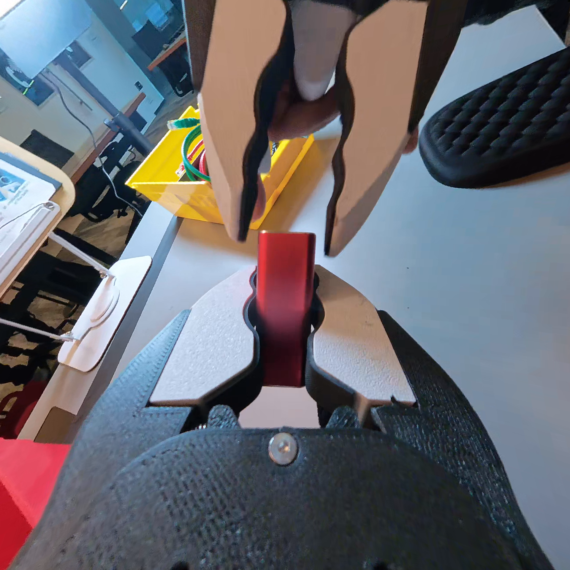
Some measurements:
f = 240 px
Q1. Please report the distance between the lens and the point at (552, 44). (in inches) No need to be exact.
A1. The depth is 10in.

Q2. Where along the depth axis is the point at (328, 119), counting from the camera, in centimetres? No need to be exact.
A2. 14cm, roughly.

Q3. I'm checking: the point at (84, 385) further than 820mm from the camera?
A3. no

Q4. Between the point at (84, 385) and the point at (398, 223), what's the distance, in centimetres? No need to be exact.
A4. Around 51cm.

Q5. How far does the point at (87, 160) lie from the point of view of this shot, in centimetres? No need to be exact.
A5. Roughly 145cm from the viewpoint.

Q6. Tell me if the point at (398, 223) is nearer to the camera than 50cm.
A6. yes

